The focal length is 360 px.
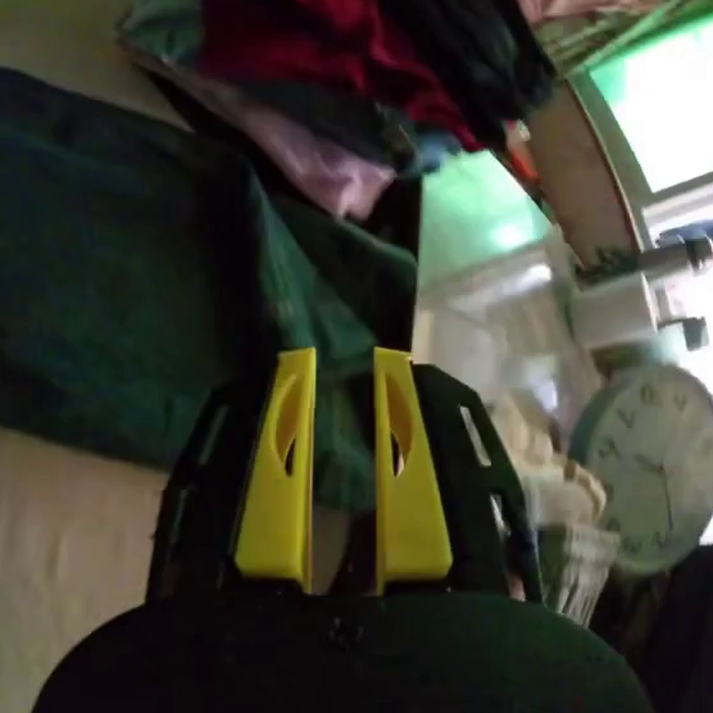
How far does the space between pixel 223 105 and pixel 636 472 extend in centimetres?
83.7

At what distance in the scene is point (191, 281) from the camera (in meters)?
0.271

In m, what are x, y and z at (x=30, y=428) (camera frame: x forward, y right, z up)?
(0.187, -0.231, -0.052)

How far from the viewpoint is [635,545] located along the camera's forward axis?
0.495 m

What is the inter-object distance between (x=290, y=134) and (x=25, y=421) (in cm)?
35.8

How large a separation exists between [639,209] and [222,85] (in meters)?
1.439

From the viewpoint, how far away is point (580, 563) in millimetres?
312

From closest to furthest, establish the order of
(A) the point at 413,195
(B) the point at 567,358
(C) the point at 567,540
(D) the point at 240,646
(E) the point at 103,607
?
(D) the point at 240,646 → (E) the point at 103,607 → (C) the point at 567,540 → (A) the point at 413,195 → (B) the point at 567,358

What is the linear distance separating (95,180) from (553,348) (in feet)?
2.339

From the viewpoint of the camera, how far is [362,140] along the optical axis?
12.83 inches

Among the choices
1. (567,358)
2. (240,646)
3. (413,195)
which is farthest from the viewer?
(567,358)

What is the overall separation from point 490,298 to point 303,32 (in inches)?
15.88

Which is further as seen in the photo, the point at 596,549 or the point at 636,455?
the point at 636,455

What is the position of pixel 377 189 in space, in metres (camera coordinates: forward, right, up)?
(0.419, 0.028, 0.208)

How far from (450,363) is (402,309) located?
9.0 cm

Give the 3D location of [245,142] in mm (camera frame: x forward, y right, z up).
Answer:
(330, -116, 227)

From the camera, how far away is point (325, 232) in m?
0.334

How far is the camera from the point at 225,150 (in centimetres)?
29.1

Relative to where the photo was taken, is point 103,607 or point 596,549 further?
point 596,549

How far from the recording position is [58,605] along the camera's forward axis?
0.171 m

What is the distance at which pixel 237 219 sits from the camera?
296 millimetres

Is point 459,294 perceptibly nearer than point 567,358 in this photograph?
Yes

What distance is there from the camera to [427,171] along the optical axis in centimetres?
36.4
